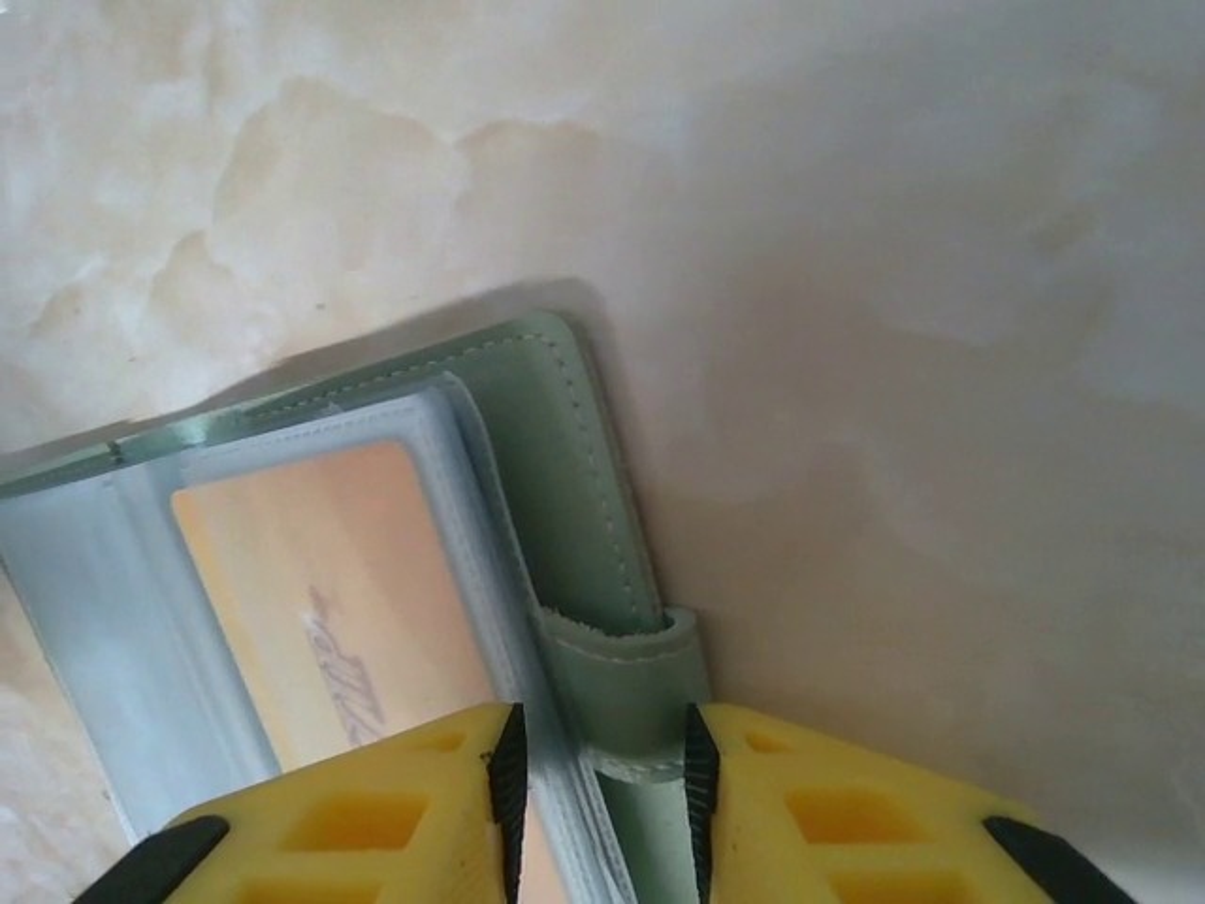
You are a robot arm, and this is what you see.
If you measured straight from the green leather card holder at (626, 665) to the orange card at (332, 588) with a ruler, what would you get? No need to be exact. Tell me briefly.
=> Best guess: 5 centimetres.
